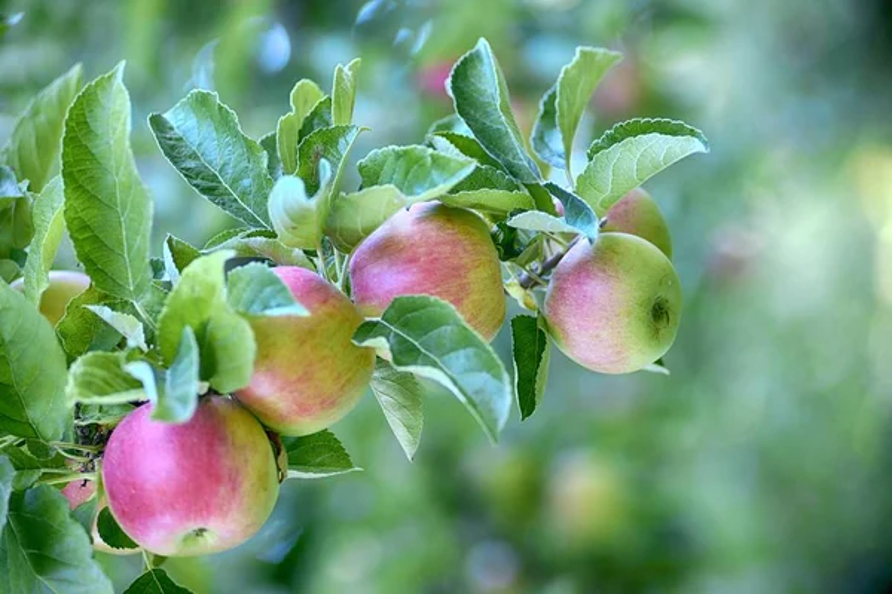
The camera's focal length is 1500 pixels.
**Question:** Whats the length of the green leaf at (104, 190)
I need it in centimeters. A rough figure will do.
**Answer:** 9 centimeters.

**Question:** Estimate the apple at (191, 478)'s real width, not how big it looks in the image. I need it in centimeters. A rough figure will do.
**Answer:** 7 centimeters.

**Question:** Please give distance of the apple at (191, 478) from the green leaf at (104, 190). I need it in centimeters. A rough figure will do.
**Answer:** 12 centimeters.

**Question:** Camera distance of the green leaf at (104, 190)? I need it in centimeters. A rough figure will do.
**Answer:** 61 centimeters.

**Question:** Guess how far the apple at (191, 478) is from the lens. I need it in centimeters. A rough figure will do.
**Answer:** 60 centimeters.

